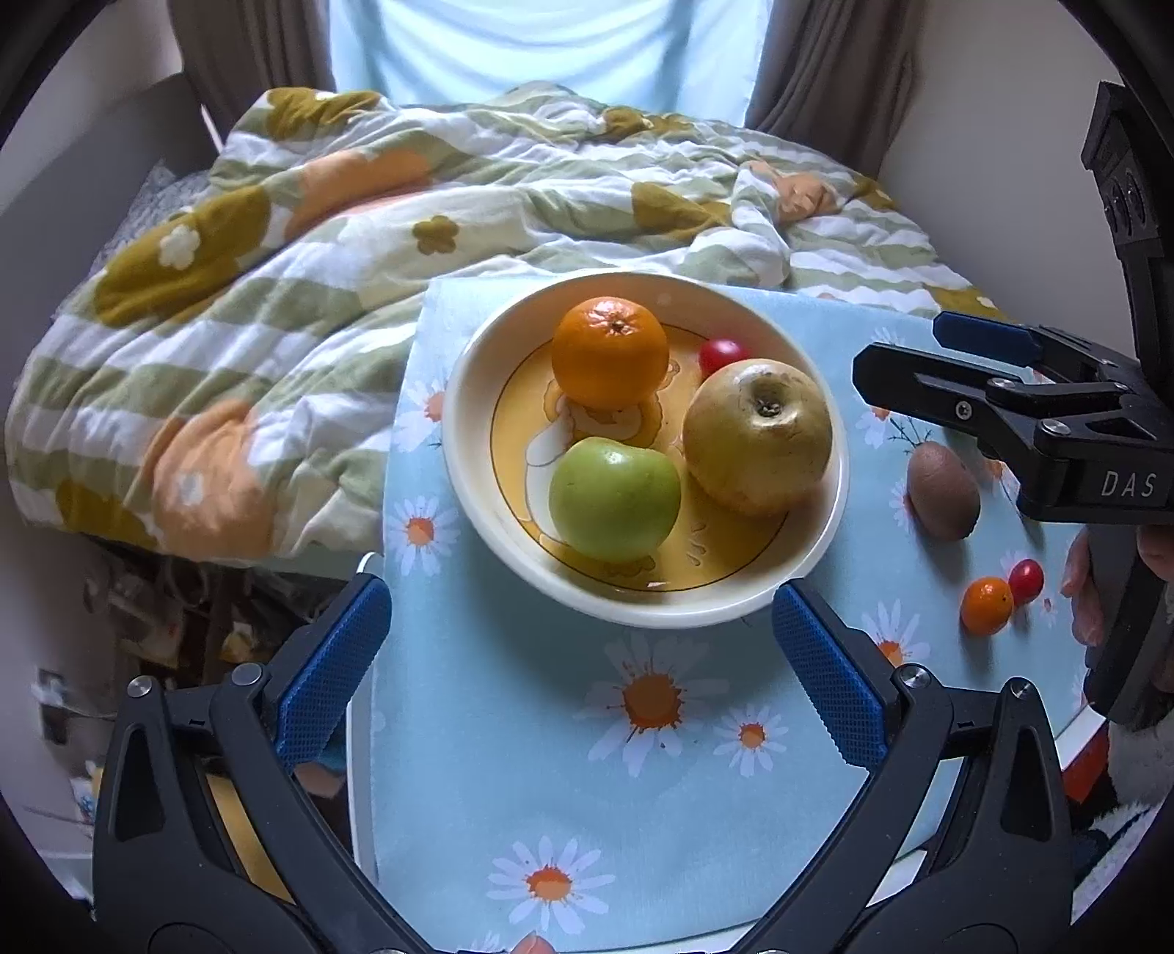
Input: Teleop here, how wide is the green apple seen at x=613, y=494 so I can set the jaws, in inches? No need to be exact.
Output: Somewhere near 2in.
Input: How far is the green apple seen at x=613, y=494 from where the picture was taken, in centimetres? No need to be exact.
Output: I'd say 16cm.
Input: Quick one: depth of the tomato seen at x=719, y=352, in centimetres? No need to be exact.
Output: I'd say 24cm.
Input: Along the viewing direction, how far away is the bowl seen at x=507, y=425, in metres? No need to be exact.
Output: Estimated at 0.23m.
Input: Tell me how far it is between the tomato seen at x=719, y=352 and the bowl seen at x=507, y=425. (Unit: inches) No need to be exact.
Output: 5in or so.
